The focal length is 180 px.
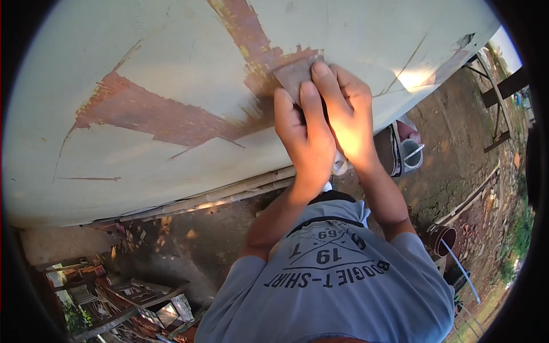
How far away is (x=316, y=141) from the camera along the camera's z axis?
184 mm

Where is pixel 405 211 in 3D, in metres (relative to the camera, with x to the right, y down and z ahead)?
(0.271, 0.092, 0.278)

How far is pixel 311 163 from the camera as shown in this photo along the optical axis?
0.19 m

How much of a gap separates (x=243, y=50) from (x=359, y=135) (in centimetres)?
15.1

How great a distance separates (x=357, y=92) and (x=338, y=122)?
42 millimetres

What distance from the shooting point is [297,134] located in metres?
0.19

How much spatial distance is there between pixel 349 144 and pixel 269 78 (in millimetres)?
121

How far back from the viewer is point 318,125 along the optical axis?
0.592ft

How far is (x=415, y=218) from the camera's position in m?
1.36

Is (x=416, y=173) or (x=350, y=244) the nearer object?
(x=350, y=244)

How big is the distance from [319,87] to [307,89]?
0.045 feet

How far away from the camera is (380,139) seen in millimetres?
805

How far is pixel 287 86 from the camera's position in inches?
6.93

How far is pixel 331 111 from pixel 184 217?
7.209ft

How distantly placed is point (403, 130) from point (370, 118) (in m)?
1.18

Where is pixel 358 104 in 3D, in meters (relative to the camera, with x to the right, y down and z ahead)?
(0.093, -0.069, 0.169)

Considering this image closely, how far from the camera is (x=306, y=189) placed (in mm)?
225

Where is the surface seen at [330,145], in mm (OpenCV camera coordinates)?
(63, -23, 187)

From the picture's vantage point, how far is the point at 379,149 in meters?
0.84
